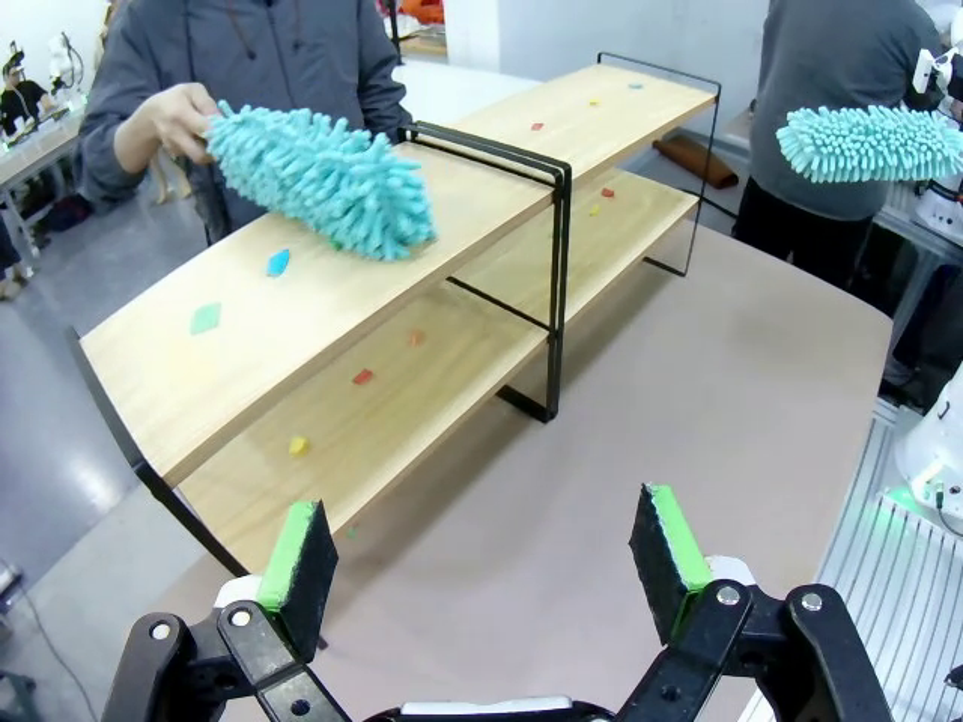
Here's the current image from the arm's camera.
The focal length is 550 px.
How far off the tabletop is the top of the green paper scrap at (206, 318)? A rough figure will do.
It reaches 337mm.
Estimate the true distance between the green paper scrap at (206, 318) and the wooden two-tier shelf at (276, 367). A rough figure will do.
91mm
